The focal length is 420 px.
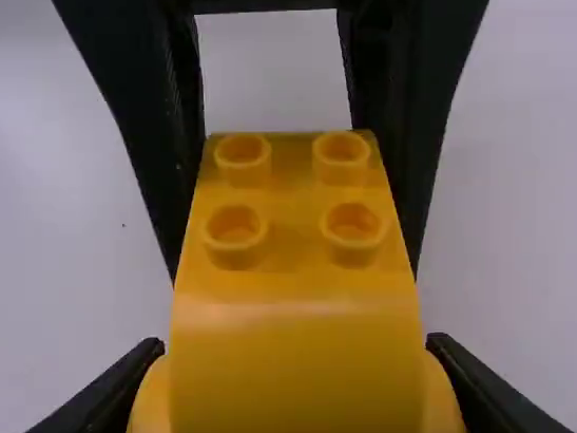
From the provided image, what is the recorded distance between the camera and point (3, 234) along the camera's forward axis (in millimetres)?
144

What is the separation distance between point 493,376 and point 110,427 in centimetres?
6.5

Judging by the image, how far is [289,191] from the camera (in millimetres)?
73

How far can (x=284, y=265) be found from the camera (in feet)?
0.207

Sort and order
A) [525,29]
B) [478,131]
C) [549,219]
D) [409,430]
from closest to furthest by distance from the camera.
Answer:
[409,430], [549,219], [478,131], [525,29]

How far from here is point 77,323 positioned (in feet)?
0.393

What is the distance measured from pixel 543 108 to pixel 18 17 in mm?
323

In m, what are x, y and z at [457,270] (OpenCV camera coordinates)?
(0.052, 0.017, 0.126)

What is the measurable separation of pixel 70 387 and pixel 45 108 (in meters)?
0.145

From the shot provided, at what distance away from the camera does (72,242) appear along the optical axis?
141mm

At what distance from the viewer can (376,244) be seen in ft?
0.207

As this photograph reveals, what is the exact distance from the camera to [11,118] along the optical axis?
193mm

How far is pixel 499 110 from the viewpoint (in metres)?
0.183

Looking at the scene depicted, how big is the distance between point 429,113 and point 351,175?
0.057ft

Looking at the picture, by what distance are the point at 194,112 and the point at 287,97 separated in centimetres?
10.8

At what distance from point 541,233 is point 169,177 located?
0.123 m

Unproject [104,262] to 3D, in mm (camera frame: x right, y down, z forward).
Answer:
(-59, 15, 134)

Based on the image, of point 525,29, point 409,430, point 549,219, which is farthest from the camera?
point 525,29

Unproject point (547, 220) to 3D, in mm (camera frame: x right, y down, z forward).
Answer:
(88, 1, 138)

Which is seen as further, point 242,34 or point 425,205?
point 242,34

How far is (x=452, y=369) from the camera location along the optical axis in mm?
79

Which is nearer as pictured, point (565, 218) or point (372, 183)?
point (372, 183)
